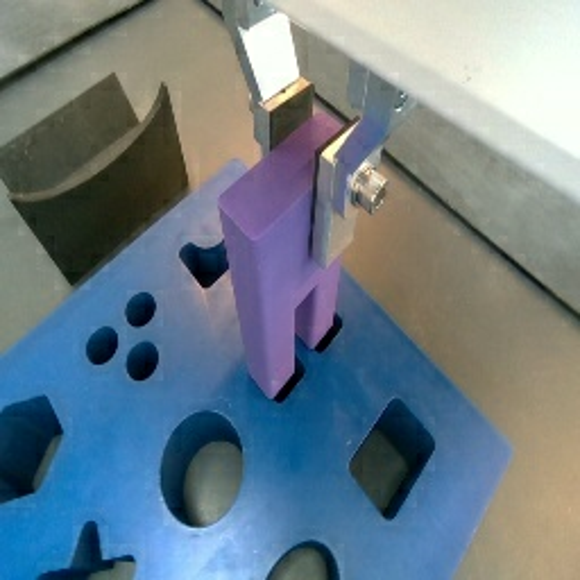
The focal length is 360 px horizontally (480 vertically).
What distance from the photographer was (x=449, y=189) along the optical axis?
308 mm

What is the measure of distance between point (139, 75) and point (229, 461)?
0.331 m

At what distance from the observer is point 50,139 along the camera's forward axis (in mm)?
309

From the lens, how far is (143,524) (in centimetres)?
17.0

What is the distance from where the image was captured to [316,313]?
193mm

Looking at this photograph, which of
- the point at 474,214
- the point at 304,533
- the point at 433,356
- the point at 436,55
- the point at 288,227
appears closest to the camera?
the point at 436,55

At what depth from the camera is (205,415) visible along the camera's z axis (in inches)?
7.70

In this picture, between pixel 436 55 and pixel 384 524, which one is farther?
pixel 384 524

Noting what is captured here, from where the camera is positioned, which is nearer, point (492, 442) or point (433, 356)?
point (492, 442)

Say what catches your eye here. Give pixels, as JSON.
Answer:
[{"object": "blue board", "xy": [431, 567]}]

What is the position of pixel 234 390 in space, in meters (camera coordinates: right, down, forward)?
(-0.027, 0.041, 0.197)

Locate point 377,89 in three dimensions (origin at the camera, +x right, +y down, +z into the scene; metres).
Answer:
(0.025, -0.040, 0.093)

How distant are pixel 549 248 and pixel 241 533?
0.276 metres

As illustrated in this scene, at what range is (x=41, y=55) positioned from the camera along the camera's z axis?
1.283 feet

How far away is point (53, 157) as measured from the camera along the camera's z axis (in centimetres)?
31.1

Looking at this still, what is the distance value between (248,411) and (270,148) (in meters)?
0.107

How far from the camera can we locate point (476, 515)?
0.565 ft

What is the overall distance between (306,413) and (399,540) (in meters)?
0.063
